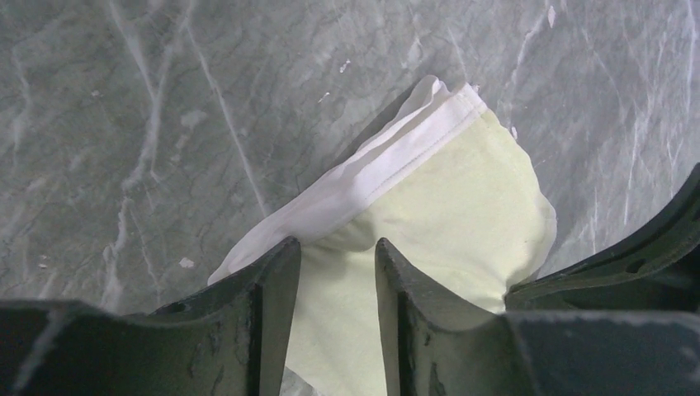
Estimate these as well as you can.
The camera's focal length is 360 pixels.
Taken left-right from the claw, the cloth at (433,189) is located 5 cm to the right.
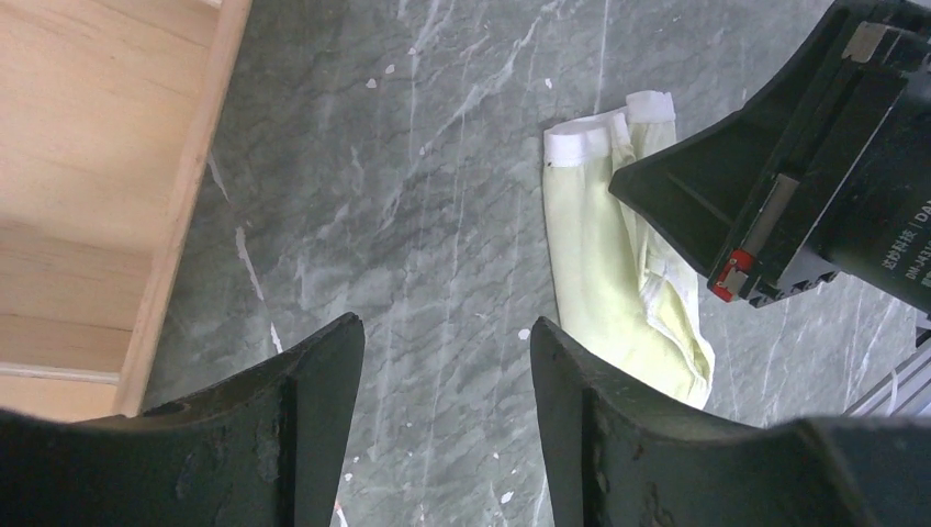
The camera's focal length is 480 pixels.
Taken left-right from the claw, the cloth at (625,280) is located 10 cm to the right.
